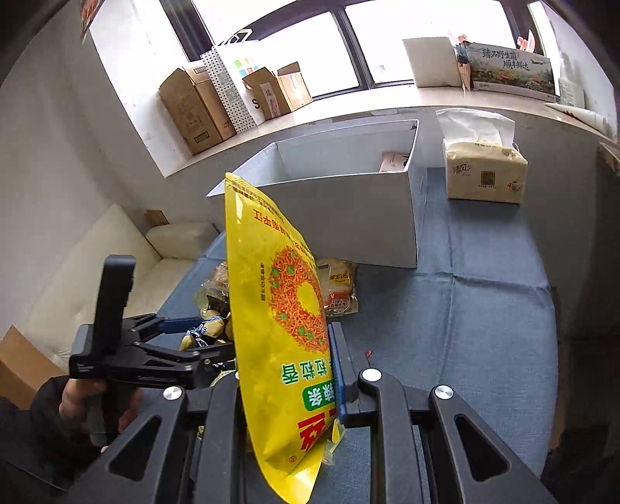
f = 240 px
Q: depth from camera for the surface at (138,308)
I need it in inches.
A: 36.2 inches
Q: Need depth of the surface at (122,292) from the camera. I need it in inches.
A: 5.8 inches
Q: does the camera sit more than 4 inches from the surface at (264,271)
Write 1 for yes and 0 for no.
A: 0
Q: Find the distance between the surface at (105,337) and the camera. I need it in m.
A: 0.137 meters
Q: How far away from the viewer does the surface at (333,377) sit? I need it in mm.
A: 87 millimeters
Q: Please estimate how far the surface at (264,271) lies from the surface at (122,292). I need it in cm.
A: 15.1 centimeters
